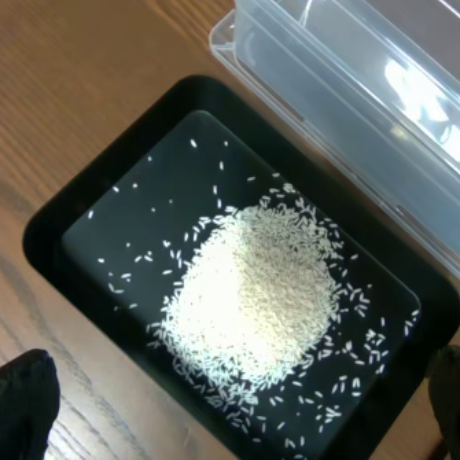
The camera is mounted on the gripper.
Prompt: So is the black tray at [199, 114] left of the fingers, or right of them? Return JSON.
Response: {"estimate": "left"}

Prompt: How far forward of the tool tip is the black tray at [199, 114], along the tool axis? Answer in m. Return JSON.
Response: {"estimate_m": 0.296}

